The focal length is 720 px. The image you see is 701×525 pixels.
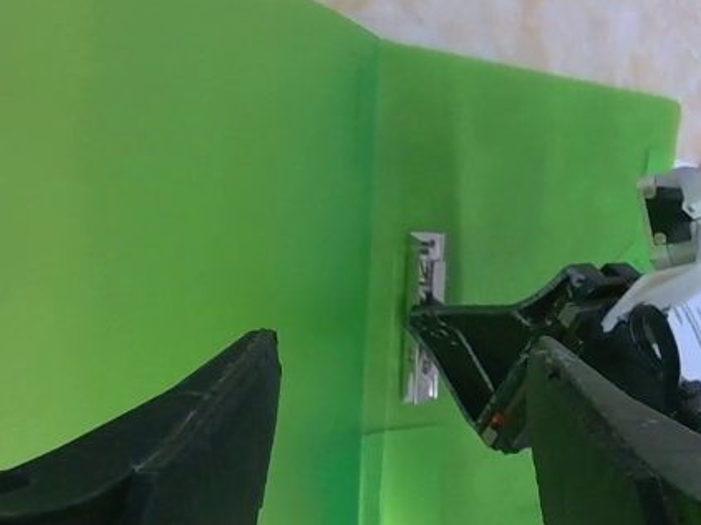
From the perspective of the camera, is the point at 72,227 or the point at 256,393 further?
the point at 72,227

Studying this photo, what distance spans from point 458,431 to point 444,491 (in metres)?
0.038

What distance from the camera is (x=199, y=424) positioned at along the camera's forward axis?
0.319 feet

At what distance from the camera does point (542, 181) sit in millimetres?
459

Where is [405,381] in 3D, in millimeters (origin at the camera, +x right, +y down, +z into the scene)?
(33, 70, 422)

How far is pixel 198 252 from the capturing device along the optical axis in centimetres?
35.7

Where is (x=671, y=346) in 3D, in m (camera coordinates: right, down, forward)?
(0.146, 0.038, 0.316)

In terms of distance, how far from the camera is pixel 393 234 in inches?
16.10

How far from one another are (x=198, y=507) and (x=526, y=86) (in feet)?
1.317

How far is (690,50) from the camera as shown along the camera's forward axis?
51.9 centimetres

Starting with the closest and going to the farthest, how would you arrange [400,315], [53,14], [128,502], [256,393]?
[128,502], [256,393], [53,14], [400,315]

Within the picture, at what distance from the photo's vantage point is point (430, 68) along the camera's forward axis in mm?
412

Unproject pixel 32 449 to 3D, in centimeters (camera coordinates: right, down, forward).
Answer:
(-14.3, 8.4, 33.0)

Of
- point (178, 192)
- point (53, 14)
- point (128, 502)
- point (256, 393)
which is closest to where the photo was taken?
point (128, 502)

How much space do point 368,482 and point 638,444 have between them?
347 mm

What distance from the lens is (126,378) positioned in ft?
1.138

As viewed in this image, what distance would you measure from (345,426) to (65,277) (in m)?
0.170

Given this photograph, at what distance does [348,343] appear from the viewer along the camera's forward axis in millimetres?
402

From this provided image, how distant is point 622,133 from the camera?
490 mm

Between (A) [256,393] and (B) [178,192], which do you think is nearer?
(A) [256,393]

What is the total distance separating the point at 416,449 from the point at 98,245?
0.218m

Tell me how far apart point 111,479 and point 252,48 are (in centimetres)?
31.3

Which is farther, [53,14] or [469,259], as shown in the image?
[469,259]
